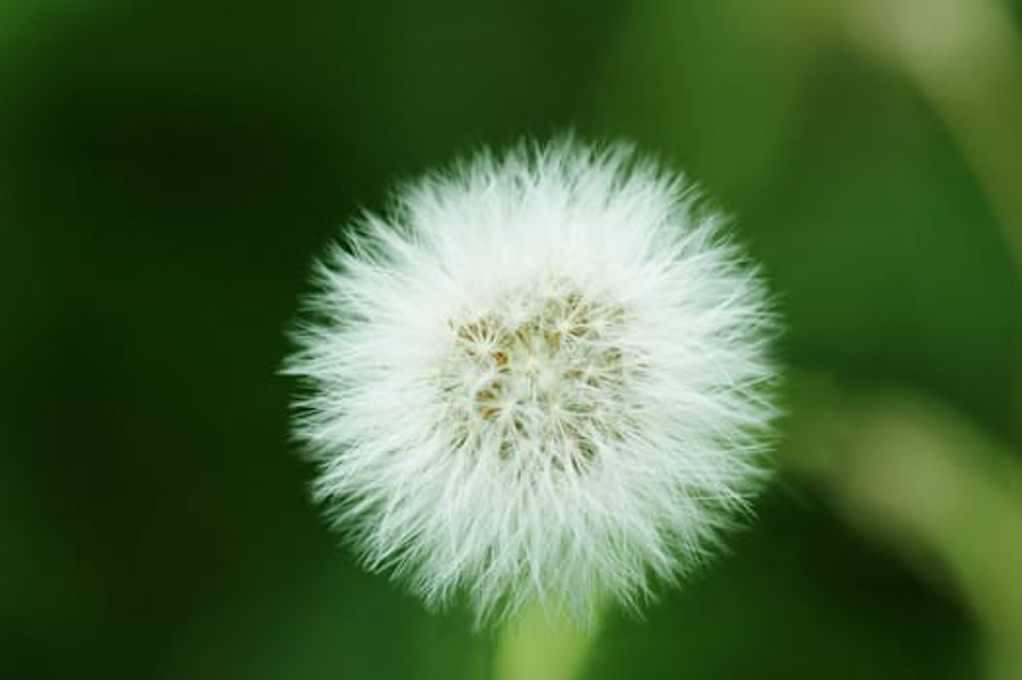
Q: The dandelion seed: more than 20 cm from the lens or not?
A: no
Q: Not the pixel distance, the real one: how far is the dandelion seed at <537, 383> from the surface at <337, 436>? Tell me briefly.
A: 1.6 cm
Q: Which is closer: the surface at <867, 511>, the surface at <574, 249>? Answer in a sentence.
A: The surface at <574, 249> is closer to the camera.
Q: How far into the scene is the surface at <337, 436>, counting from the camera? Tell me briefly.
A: Roughly 14.7 cm.
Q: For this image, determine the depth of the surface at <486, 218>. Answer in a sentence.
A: It's 15.2 cm away.
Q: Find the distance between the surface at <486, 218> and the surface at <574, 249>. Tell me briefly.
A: Straight line: 0.8 cm.
